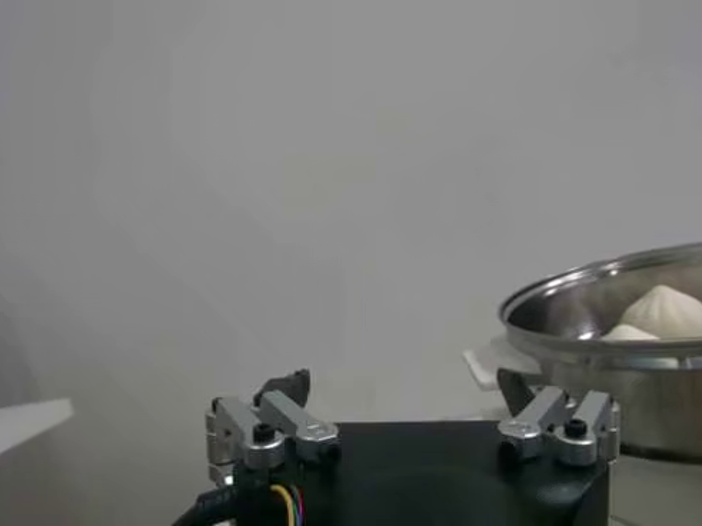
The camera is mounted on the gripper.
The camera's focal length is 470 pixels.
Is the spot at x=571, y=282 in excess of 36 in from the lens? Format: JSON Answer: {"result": false}
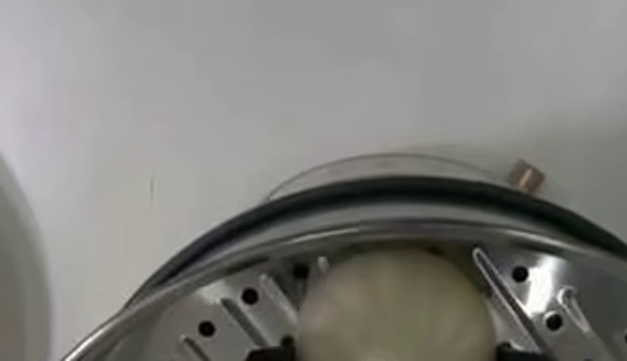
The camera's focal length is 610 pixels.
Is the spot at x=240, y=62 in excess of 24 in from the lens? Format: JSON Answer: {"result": false}
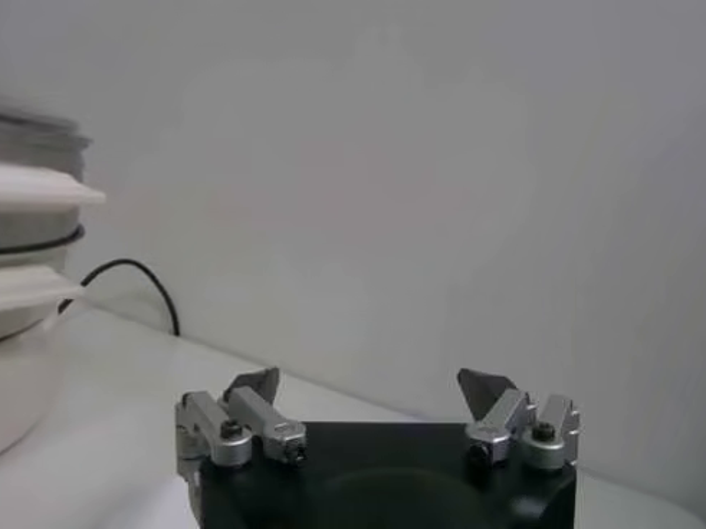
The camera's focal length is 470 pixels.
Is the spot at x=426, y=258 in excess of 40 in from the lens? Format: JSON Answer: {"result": false}
